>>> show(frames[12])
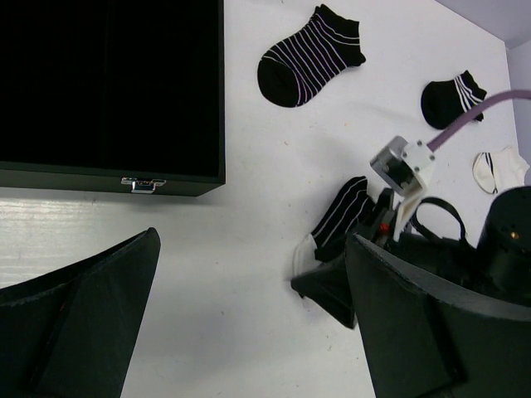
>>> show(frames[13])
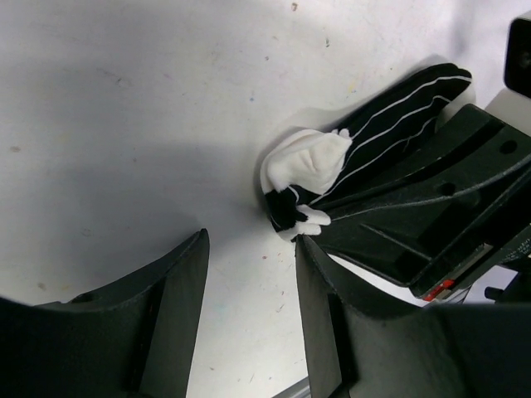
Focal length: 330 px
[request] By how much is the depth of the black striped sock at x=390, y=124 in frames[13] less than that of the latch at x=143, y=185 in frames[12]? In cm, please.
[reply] 4.6 centimetres.
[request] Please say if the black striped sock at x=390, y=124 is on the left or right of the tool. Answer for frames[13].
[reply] Right.
